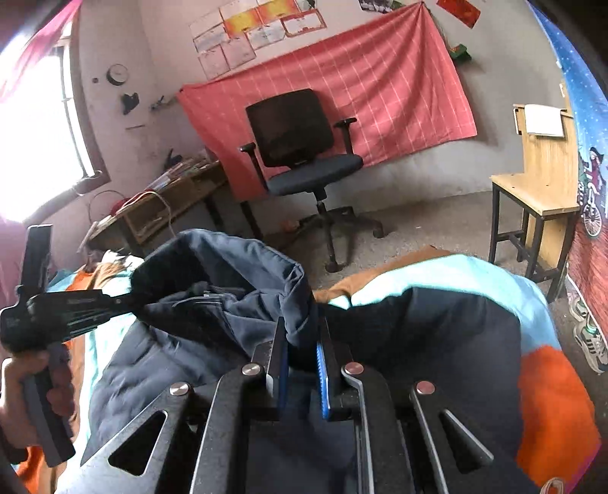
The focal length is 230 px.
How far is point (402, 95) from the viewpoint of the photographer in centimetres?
111.0

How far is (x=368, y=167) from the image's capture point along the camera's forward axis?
1.447 meters

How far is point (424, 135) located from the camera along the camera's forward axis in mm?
1227

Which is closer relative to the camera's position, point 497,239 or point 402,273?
point 402,273

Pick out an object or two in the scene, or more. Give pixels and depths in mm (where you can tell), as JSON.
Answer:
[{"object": "bedspread", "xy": [474, 277], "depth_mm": 241}, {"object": "dark navy jacket", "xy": [227, 304]}]

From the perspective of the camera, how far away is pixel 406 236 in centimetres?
124.2

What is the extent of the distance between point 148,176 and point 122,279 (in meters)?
1.041

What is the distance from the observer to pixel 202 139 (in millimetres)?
1378

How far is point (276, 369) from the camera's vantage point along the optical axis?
0.246ft

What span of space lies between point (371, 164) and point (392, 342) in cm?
147.9

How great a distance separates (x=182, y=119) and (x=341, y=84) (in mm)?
1151

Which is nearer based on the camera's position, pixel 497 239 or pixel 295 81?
pixel 497 239

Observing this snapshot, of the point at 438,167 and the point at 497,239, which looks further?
the point at 438,167

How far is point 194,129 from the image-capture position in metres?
1.343

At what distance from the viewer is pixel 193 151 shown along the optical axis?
1.448 m

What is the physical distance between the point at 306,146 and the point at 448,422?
1440 millimetres

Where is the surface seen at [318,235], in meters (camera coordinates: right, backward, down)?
(0.124, -1.590, -0.188)

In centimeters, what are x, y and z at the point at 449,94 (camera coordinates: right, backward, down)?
(99.8, -100.4, -112.1)
